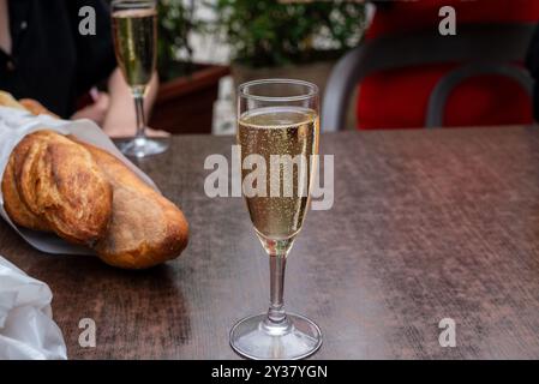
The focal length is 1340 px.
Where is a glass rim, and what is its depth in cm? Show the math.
Location: (279, 99)
Endpoints: (238, 90), (317, 90)
Span in pixels = 317 - 238 = 79 px
True span: about 5.6 cm
Distance from the camera = focal length * true span / span in pixels = 1340 * 5.6 / 79 = 95.0 cm
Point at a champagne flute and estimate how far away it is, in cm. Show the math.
Location: (276, 207)
Endpoints: (276, 358), (279, 79)
Span in pixels = sqrt((279 - 276)^2 + (358 - 79)^2) = 279 px
True span: about 19.2 cm
Distance from the camera = focal length * true span / span in pixels = 1340 * 19.2 / 279 = 92.2 cm
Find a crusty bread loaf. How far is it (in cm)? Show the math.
Location: (138, 220)
Endpoints: (73, 138), (160, 263)
Span in pixels = sqrt((160 - 73)^2 + (263 - 138)^2) = 152 px
True span: about 11.8 cm
Distance from the camera = focal length * true span / span in pixels = 1340 * 11.8 / 152 = 104.0 cm
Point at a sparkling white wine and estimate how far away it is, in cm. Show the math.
Location: (280, 142)
Endpoints: (280, 107), (282, 245)
Span in pixels = sqrt((282 - 280)^2 + (245 - 107)^2) = 138 px
True span: about 9.4 cm
Distance from the camera = focal length * true span / span in pixels = 1340 * 9.4 / 138 = 91.3 cm
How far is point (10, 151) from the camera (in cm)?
111.6
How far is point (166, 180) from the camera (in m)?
1.280
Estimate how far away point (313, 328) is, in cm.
95.2
